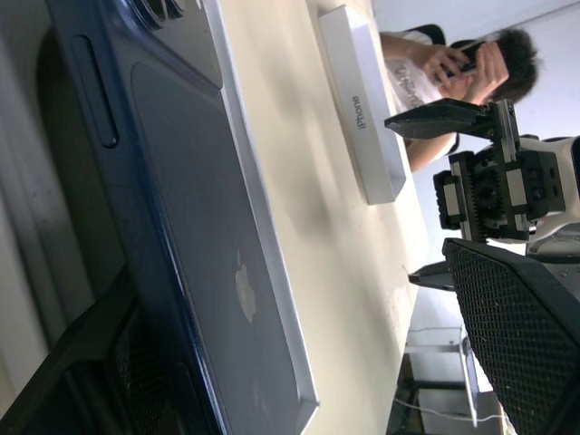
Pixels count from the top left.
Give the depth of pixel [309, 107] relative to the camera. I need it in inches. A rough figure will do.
10 inches

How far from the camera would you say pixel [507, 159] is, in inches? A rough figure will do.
8 inches

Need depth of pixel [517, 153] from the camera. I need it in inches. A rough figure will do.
8 inches

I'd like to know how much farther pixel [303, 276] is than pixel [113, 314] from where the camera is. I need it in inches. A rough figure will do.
6 inches

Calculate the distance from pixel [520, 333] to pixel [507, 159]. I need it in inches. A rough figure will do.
6 inches

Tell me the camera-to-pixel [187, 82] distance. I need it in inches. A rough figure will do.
4 inches

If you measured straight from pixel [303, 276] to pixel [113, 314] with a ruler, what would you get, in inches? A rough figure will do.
6 inches

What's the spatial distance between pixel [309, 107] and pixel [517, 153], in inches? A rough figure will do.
6 inches

